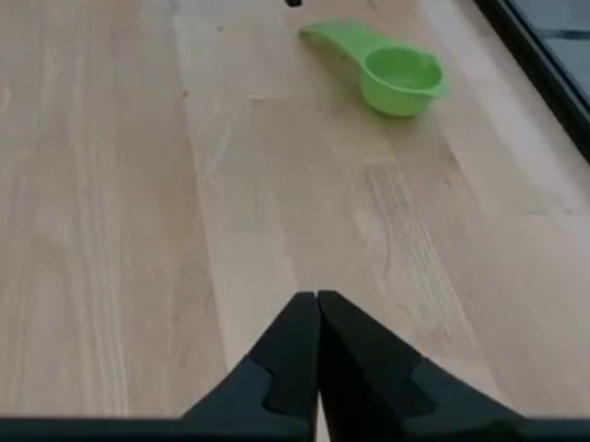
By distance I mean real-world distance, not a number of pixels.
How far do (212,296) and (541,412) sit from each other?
0.181 meters

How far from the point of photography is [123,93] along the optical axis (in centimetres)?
34.1

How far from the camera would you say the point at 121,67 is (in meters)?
0.355

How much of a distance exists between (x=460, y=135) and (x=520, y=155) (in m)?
0.048

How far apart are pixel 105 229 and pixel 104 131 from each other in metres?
0.076

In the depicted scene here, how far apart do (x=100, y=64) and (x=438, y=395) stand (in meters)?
0.353

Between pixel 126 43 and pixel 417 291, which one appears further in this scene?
pixel 126 43

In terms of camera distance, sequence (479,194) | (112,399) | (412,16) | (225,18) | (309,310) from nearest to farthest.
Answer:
(309,310), (112,399), (479,194), (225,18), (412,16)

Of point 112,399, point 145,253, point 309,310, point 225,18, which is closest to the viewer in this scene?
point 309,310

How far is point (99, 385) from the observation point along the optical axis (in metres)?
0.229

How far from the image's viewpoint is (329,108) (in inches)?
14.81

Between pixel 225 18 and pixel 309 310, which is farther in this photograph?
pixel 225 18

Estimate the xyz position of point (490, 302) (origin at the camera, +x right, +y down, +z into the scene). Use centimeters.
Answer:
(11.4, 4.8, 30.7)

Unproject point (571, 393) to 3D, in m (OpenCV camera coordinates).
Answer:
(0.148, 0.093, 0.283)

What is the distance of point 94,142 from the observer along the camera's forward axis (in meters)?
0.311

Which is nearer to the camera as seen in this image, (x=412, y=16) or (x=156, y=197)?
(x=156, y=197)

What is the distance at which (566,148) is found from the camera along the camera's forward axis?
0.408 metres

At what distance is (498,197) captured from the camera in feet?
1.181

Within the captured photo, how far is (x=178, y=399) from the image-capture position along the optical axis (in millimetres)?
234

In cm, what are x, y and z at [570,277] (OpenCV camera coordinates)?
(17.2, 3.6, 33.2)

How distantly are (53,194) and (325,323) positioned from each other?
0.243 metres

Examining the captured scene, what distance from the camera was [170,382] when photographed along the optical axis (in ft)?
0.781

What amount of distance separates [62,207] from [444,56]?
334mm
